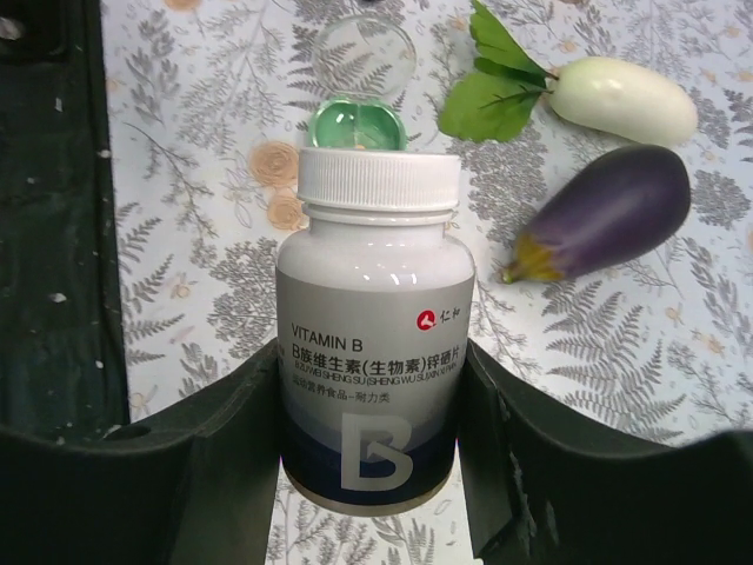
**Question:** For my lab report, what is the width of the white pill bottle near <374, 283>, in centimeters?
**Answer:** About 4.6 cm.

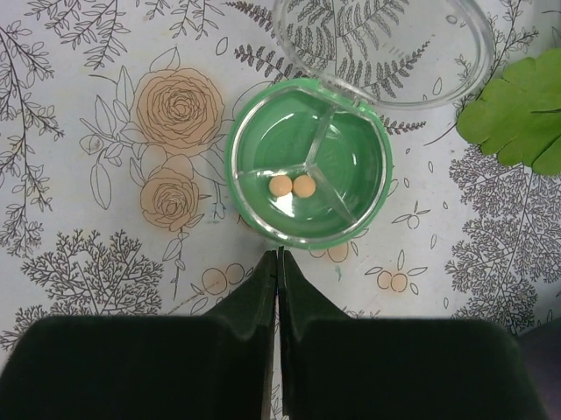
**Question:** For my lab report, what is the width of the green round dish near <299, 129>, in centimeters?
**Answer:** About 7.2 cm.

